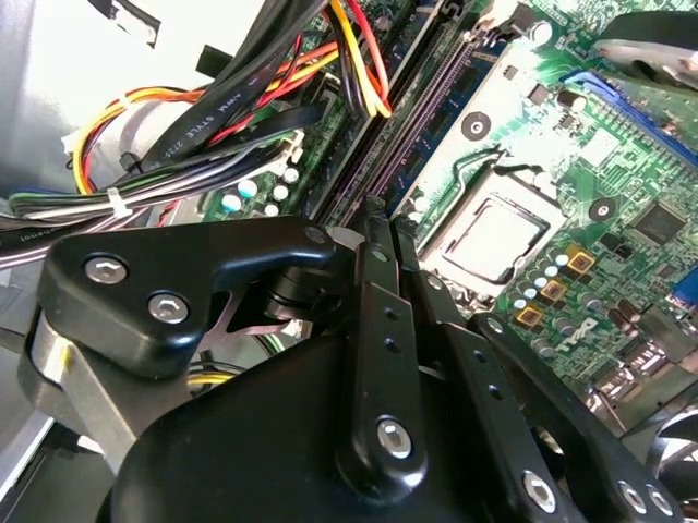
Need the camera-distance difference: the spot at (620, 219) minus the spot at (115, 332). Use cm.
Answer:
13.1 cm behind.
